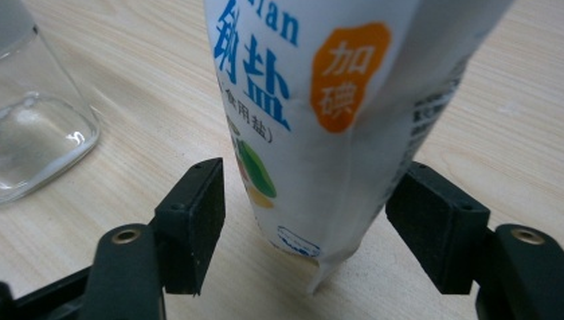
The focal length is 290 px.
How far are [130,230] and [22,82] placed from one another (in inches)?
7.73

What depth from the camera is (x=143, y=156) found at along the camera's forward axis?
16.7 centimetres

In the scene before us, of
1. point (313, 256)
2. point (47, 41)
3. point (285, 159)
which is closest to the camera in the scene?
point (285, 159)

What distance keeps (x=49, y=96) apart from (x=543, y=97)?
0.353m

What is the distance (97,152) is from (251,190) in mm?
122

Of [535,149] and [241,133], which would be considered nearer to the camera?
[241,133]

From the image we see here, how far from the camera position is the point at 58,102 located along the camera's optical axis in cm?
18.7

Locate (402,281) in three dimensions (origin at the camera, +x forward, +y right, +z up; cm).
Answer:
(13.4, 5.6, -5.6)

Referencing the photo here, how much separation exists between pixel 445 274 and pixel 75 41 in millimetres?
285

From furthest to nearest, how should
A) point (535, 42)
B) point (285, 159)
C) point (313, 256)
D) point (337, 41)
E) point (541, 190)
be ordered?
point (535, 42), point (541, 190), point (313, 256), point (285, 159), point (337, 41)

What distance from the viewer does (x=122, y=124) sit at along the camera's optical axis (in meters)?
0.180

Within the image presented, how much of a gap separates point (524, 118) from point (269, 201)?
21.6cm

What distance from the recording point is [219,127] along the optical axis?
183 millimetres

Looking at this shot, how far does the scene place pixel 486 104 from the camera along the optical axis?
212 mm

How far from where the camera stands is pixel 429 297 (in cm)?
13.1

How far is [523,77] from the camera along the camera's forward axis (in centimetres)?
23.6

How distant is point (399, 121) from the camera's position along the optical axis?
2.02 inches

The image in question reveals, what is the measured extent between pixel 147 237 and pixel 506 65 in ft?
0.986

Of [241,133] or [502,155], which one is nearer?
[241,133]

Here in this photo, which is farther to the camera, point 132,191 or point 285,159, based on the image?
point 132,191

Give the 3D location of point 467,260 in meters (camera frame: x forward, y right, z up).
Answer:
(0.069, 0.044, -0.024)

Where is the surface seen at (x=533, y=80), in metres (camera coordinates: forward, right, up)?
(0.234, 0.203, 0.065)

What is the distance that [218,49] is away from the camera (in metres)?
0.062
